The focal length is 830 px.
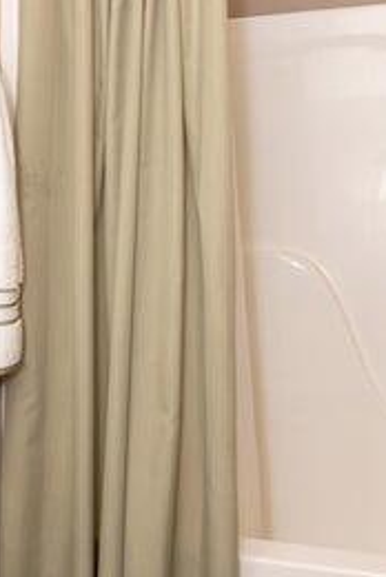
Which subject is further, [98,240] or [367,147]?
[367,147]

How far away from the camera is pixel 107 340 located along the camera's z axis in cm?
178

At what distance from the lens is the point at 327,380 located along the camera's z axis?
2.38 m

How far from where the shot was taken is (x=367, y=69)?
2362mm

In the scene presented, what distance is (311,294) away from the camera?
94.0 inches

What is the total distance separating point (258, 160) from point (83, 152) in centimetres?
82

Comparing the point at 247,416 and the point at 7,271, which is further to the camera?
the point at 247,416

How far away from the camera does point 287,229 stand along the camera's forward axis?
2.43 meters

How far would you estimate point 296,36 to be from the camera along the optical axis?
239 cm

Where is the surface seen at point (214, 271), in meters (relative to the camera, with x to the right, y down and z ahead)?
(0.04, -0.03, 1.68)

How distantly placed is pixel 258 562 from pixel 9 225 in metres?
0.84

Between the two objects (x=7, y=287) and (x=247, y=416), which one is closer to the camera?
(x=7, y=287)

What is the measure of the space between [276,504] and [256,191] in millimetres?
890

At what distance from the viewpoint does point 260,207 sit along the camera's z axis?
8.01 ft

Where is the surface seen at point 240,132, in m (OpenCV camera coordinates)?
(0.13, -0.45, 2.41)

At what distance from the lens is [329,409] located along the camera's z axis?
2374 mm

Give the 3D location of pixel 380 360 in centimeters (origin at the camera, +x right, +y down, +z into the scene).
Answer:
(52, 20, 237)

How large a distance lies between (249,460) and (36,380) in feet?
1.81

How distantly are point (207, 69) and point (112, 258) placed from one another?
1.42 feet

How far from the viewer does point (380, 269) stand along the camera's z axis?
7.78 ft

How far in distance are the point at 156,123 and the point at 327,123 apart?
0.83 m
